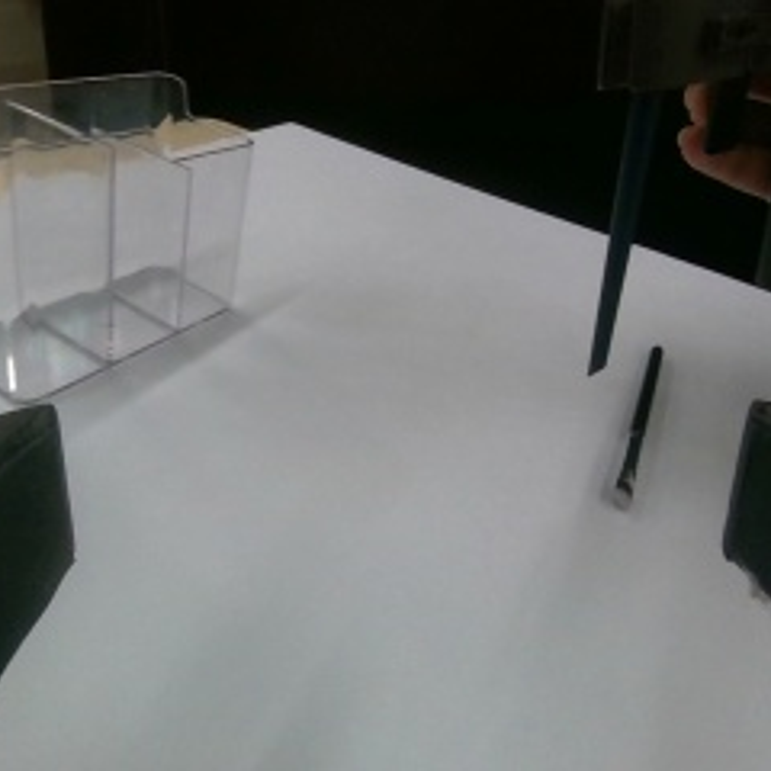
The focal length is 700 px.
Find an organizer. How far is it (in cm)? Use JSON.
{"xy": [81, 242], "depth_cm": 25.3}
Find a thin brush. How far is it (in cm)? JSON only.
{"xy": [634, 425], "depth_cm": 32.9}
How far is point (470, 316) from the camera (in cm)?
40.1
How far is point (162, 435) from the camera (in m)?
0.27
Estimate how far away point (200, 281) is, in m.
0.32
